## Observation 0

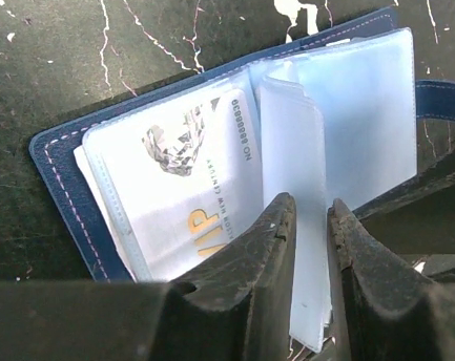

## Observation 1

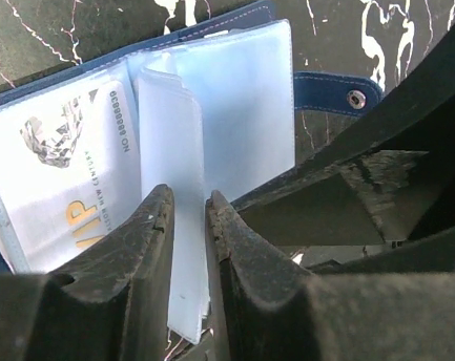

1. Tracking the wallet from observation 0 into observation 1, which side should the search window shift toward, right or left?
left
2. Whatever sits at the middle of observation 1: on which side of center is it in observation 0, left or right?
right
